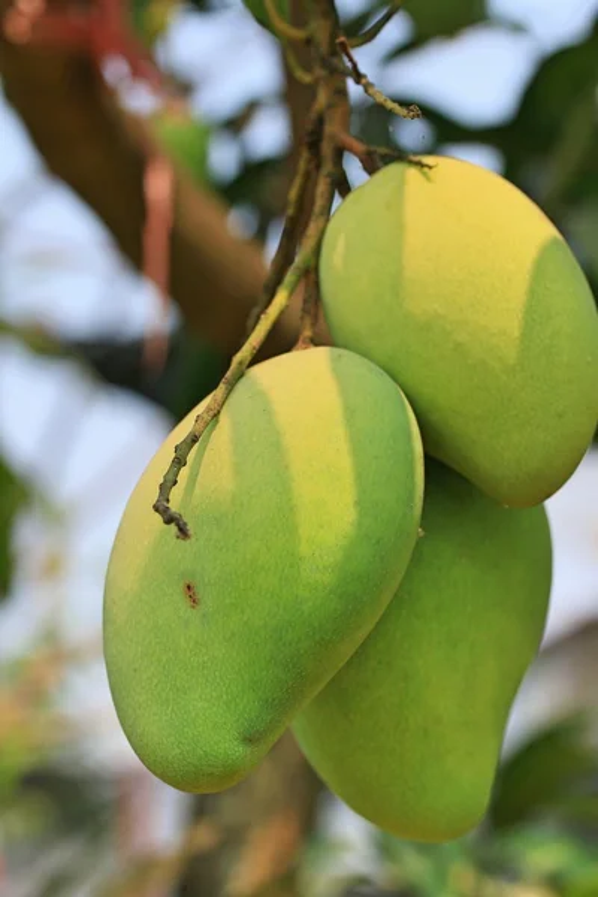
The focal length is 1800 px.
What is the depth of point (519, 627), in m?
0.534
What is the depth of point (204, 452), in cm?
46.6
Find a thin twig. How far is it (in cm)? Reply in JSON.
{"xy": [250, 343], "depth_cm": 48.5}
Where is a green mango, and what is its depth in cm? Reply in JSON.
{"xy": [259, 564], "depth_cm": 44.6}
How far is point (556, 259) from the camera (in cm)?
50.0
